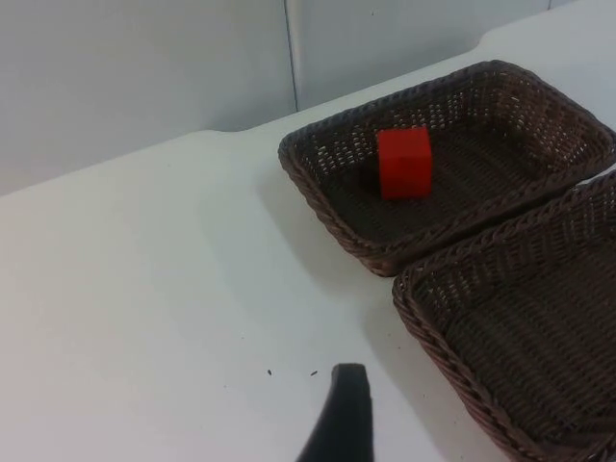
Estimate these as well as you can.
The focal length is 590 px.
Which half of a non-mirrored copy of this photo contains the part of the brown wicker basket at pixel column 512, row 141, left or right?
Right

Would the claim that the brown wicker basket at pixel column 512, row 141 is larger than the red cube at pixel column 405, row 153 be incorrect for the real objects?
No

Centered and lined up on top of the red cube at pixel column 405, row 153, would the brown wicker basket at pixel column 512, row 141 extend past both ends of it?
Yes

